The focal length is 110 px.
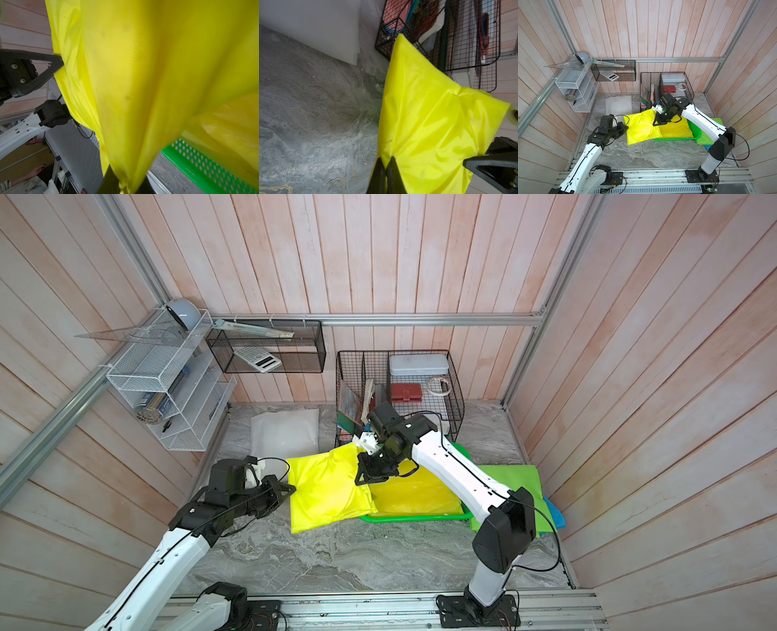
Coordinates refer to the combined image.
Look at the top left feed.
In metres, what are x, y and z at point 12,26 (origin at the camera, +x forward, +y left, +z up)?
(0.403, 0.445, 0.249)

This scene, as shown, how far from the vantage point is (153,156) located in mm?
78

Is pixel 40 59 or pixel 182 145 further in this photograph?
pixel 182 145

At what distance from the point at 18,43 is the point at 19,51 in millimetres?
449

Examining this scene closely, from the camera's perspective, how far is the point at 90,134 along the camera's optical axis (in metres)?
0.48

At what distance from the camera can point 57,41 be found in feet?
0.51

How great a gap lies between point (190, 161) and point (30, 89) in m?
0.27

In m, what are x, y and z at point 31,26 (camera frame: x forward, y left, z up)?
(0.438, 0.406, 0.270)

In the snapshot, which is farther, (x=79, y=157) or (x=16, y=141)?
(x=79, y=157)

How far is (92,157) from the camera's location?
0.51 metres

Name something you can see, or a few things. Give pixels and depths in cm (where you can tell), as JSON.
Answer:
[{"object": "bright green perforated basket", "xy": [196, 161], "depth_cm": 18.4}, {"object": "yellow raincoat", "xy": [145, 67]}]

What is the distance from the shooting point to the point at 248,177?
0.573ft

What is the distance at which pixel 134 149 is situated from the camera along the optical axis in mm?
76

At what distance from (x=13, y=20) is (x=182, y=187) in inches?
29.95

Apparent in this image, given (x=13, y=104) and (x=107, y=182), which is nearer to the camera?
(x=107, y=182)

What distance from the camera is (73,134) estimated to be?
572 millimetres

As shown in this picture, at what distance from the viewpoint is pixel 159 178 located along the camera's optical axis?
12.84 inches
